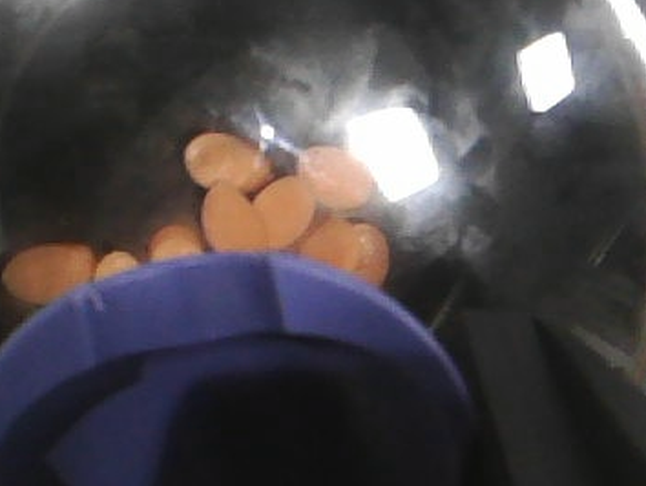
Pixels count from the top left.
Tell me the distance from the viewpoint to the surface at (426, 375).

~93 mm.

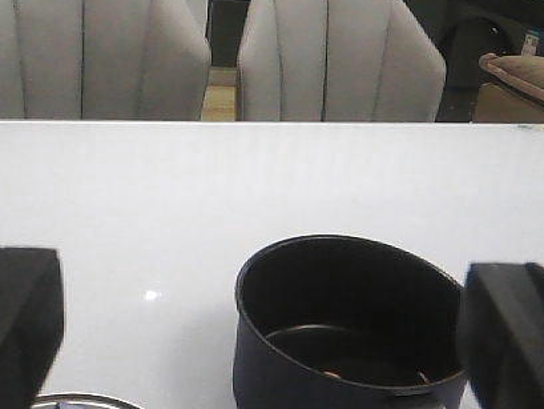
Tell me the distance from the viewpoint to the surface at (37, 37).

~1256 mm.

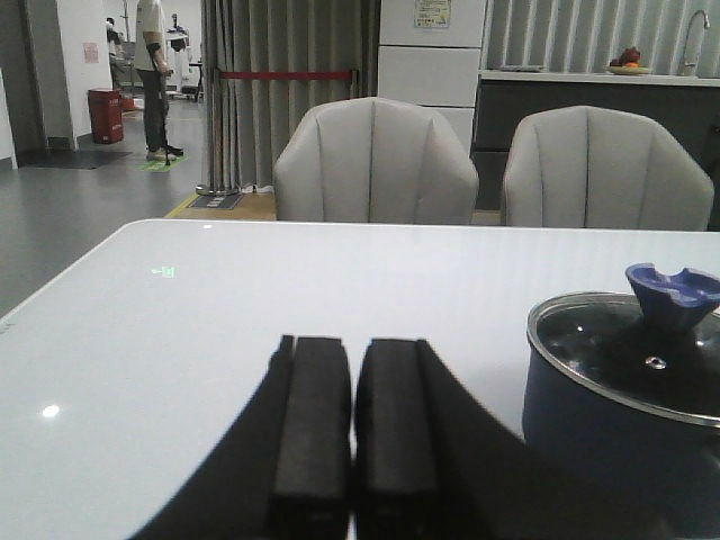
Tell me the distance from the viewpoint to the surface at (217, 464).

~71 mm.

